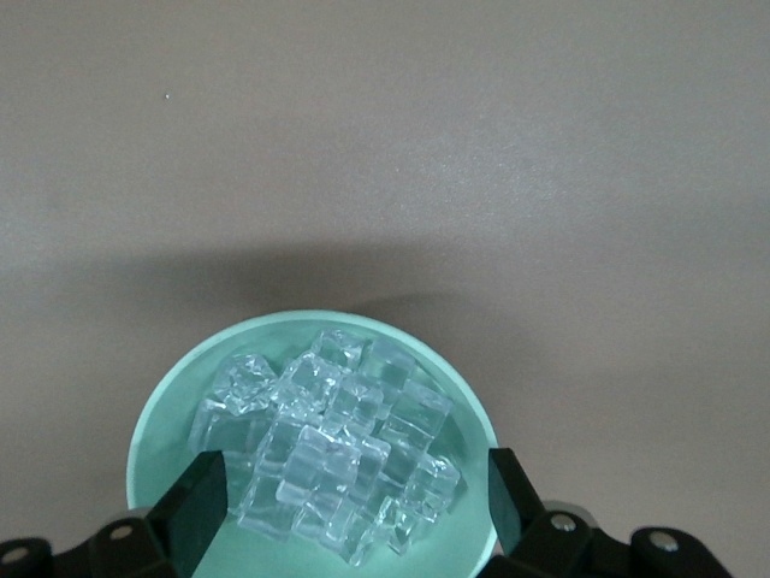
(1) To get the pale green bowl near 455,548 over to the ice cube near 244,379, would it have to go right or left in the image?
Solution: left
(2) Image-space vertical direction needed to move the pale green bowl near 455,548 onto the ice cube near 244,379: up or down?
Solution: up
